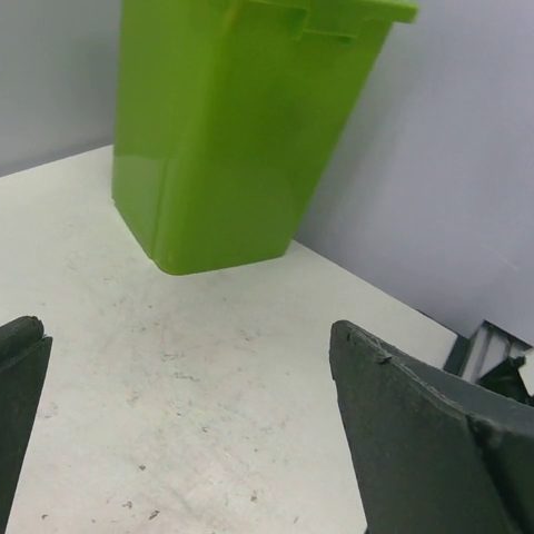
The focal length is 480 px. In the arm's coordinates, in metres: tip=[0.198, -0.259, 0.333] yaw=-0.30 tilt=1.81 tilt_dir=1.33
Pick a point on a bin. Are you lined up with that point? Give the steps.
Bin: at (245, 69)
Spot straight below the gripper: below the picture
Gap right in the picture ≈ 0.050 m
Gap up in the picture ≈ 0.415 m
Picture right, in the arm's axes = (cos(yaw), sin(yaw)) = (cos(-0.30), sin(-0.30)) = (0.955, -0.296)
Picture up, in the arm's axes = (-sin(yaw), cos(yaw)) = (0.296, 0.955)
Move = gap right × picture right + gap up × picture up = 0.050 × (0.955, -0.296) + 0.415 × (0.296, 0.955) = (0.171, 0.382) m
Target = tip + move = (0.198, -0.259) + (0.171, 0.382) = (0.369, 0.123) m
Distance to move = √(0.171² + 0.382²) = 0.419 m
Lined up (within 0.02 m)? 0.419 ≥ 0.02, so no
